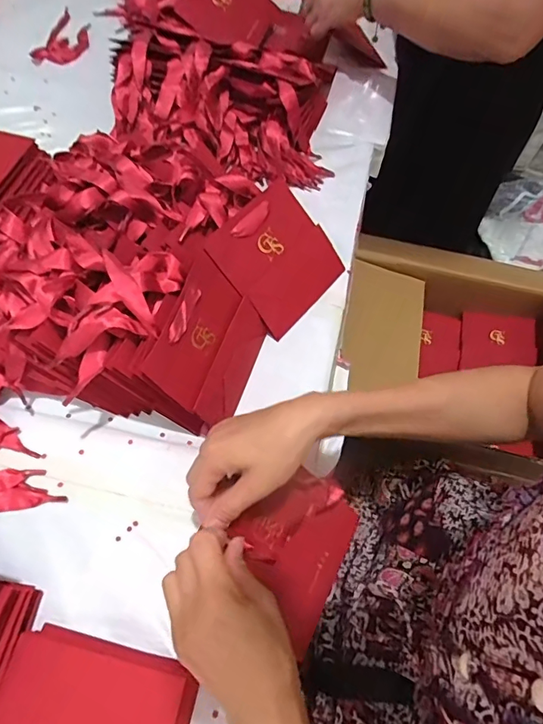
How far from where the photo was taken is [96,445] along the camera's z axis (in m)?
0.463

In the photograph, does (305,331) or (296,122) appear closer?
(305,331)

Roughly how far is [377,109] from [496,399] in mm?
588

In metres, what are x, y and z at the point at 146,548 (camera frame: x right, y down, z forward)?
(-0.116, 0.173, 0.425)

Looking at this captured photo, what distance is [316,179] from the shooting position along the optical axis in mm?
651

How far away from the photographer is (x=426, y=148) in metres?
0.933

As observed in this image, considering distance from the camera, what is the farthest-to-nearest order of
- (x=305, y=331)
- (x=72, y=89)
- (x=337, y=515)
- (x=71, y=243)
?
1. (x=72, y=89)
2. (x=305, y=331)
3. (x=337, y=515)
4. (x=71, y=243)

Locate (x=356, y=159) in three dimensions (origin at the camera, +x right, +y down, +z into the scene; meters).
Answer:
(0.127, -0.304, 0.688)

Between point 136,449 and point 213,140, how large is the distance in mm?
439

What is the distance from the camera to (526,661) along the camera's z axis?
0.224 meters

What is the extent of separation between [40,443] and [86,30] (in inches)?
29.76

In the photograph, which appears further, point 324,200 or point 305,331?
point 324,200

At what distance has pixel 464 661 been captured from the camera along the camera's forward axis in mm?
259

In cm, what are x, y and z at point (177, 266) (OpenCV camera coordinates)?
(-8.6, -8.7, 42.0)

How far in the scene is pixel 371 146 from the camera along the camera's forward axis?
0.709m

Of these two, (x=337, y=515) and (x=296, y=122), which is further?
(x=296, y=122)

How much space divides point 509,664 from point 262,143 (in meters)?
0.635

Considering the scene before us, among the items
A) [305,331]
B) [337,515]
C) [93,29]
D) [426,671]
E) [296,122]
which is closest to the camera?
[426,671]

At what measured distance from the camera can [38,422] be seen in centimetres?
47.0

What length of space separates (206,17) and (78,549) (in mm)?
843

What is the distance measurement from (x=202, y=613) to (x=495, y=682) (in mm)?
174

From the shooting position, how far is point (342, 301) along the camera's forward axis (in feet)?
1.882

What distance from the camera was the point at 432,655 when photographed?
0.953 feet
